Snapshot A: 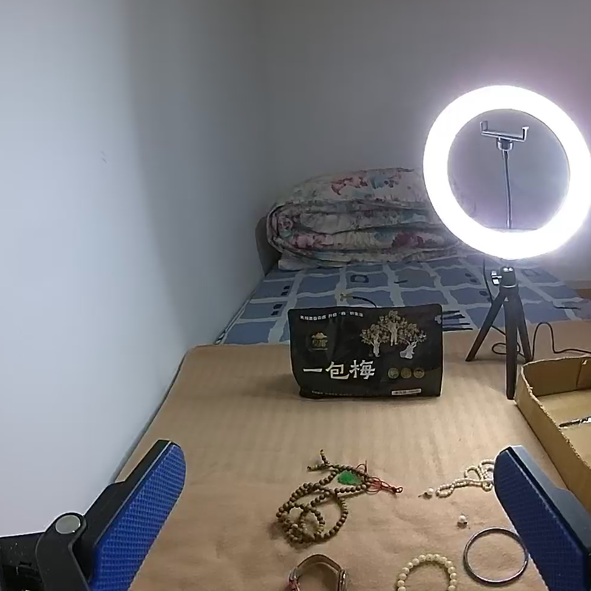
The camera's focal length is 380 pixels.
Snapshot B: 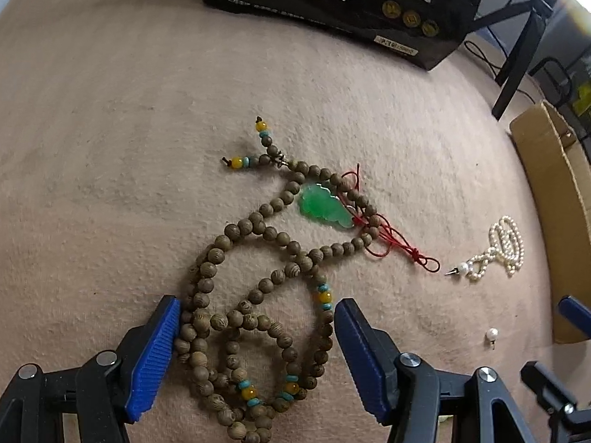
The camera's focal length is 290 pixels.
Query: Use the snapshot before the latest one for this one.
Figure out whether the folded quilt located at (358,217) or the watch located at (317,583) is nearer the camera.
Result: watch
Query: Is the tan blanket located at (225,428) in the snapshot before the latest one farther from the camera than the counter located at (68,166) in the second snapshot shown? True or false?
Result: True.
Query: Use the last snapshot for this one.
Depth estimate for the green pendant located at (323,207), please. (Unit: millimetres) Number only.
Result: 145
